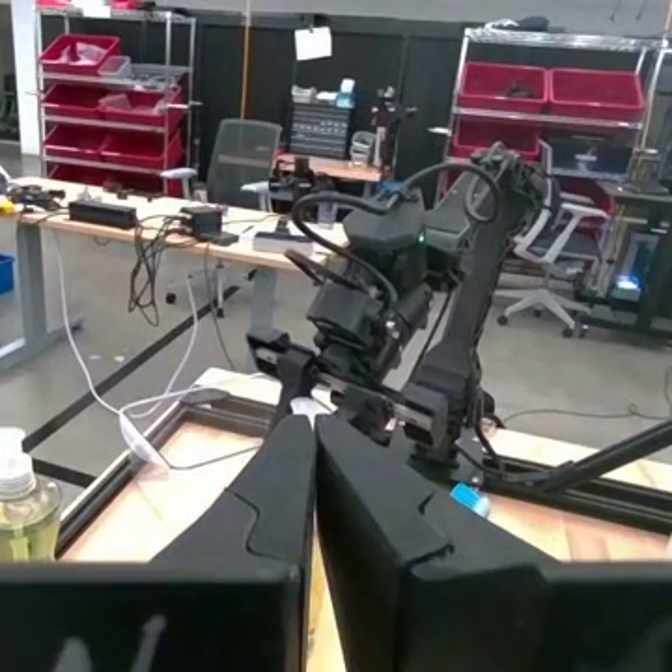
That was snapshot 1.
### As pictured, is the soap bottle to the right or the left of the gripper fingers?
left

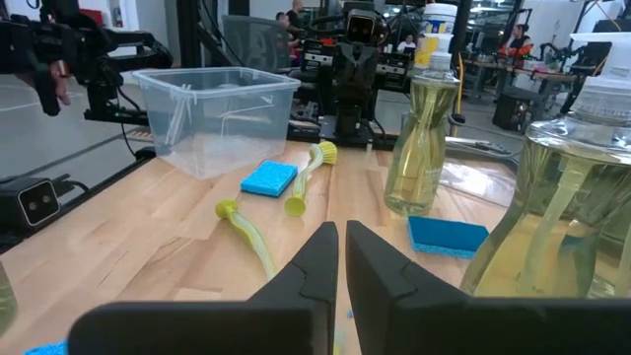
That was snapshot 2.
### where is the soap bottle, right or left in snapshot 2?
right

